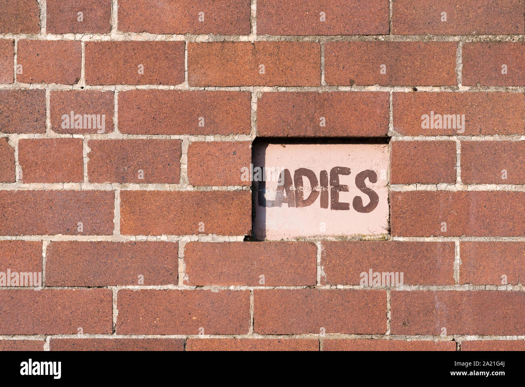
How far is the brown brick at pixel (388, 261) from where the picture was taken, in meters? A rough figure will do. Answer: About 0.84 meters
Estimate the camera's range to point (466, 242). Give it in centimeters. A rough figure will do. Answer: About 84 centimeters
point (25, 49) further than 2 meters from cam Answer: No
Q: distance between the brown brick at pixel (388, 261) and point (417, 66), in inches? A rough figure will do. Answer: About 13 inches
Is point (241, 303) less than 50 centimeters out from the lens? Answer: No
